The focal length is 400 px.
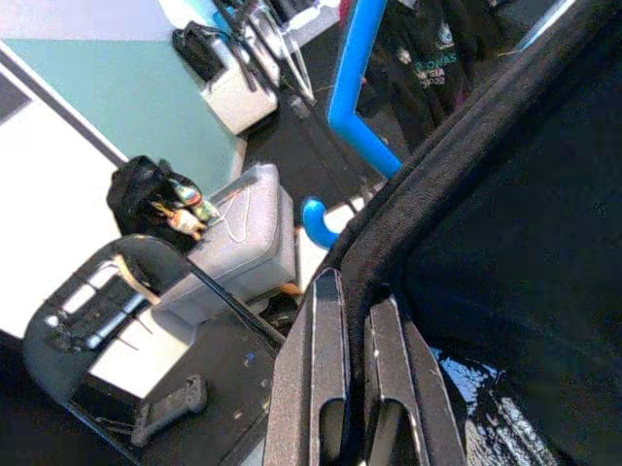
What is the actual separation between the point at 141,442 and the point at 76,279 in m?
0.382

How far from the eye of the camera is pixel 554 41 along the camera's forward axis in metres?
0.093

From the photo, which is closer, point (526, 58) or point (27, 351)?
point (526, 58)

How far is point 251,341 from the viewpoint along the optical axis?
0.906m

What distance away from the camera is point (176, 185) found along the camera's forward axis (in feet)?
4.403

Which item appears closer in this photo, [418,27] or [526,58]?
[526,58]

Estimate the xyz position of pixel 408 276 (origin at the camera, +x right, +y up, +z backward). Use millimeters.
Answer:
(23, -11, -95)

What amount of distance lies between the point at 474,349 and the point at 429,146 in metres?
0.055

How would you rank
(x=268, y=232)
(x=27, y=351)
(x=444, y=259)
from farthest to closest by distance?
1. (x=268, y=232)
2. (x=27, y=351)
3. (x=444, y=259)

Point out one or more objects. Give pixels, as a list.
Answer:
- blue bar (355, 87)

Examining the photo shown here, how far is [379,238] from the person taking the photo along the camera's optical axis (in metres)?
0.089

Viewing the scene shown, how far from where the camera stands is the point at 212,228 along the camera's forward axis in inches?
54.53

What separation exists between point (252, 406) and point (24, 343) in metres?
0.489

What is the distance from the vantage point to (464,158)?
0.087m

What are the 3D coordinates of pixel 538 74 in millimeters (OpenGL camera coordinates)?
(50, 35, -87)

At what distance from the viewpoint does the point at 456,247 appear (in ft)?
0.335

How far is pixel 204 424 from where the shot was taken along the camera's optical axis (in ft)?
2.714

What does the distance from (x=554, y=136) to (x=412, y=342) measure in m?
0.066
